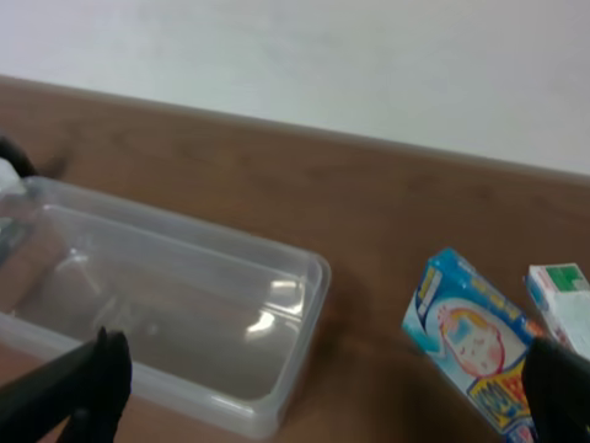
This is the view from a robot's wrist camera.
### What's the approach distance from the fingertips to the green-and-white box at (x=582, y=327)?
21.9 centimeters.

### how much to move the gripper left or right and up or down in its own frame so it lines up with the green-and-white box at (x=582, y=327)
Right: 23.3 centimeters and down: 16.9 centimeters.

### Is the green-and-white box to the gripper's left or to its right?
Right.

